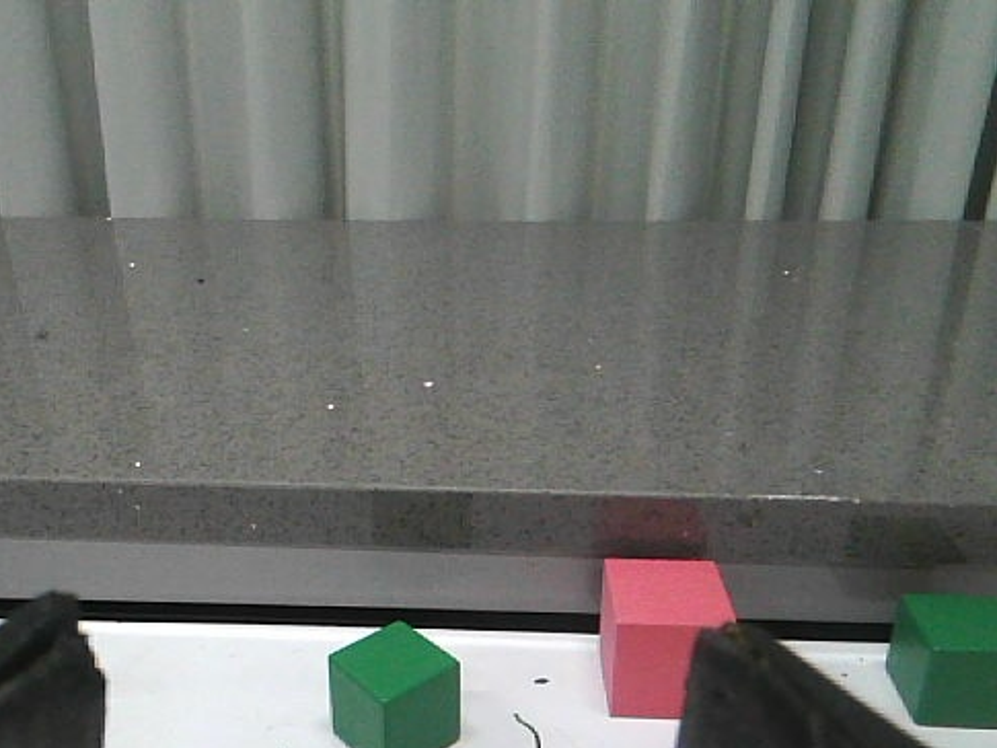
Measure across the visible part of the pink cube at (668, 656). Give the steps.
Actual size: about 8.1 cm
Edge pixels: (668, 562), (668, 718)
Size in the image = 718 - 562 = 156 px
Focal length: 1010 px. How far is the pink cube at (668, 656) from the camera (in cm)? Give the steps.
Depth = focal length * actual size / size in the image = 1010 * 8.1 / 156 = 52.4 cm
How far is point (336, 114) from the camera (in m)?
1.149
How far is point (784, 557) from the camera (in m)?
0.562
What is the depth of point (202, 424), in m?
0.642
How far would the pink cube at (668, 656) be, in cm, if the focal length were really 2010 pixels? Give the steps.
Depth = focal length * actual size / size in the image = 2010 * 8.1 / 156 = 104.4 cm
